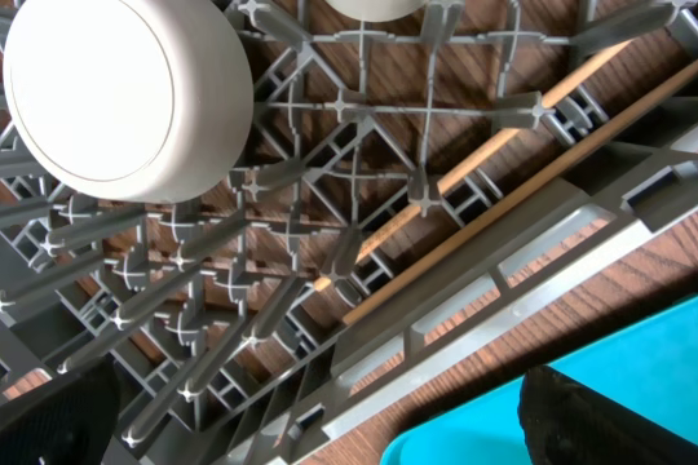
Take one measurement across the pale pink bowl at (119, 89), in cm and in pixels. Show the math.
Actual size ≈ 11.2 cm
Opposite edges: (7, 102), (252, 102)
Apparent size = 252 - 7 = 245 px
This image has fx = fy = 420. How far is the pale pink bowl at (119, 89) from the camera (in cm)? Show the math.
Distance from the camera = focal length * actual size / apparent size = 420 * 11.2 / 245 = 19.2 cm
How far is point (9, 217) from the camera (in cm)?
26.2
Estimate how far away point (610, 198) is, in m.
0.174
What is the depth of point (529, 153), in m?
0.239
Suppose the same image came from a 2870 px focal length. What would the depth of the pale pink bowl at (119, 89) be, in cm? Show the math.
Distance from the camera = focal length * actual size / apparent size = 2870 * 11.2 / 245 = 131.2 cm
